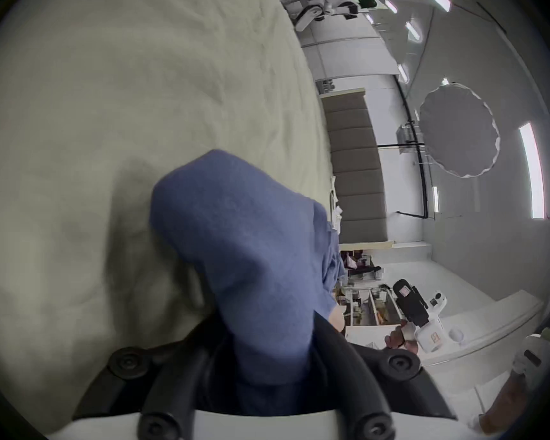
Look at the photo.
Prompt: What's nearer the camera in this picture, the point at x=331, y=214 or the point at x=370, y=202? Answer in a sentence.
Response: The point at x=331, y=214 is the nearer one.

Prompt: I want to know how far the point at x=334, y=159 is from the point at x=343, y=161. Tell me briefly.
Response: Around 6.0 cm, point to point.

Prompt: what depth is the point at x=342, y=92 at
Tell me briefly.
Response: 114.0 cm from the camera.

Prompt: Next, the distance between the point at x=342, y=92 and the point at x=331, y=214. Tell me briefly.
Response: 105.5 cm

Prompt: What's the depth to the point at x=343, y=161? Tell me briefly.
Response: Looks like 115.1 cm.

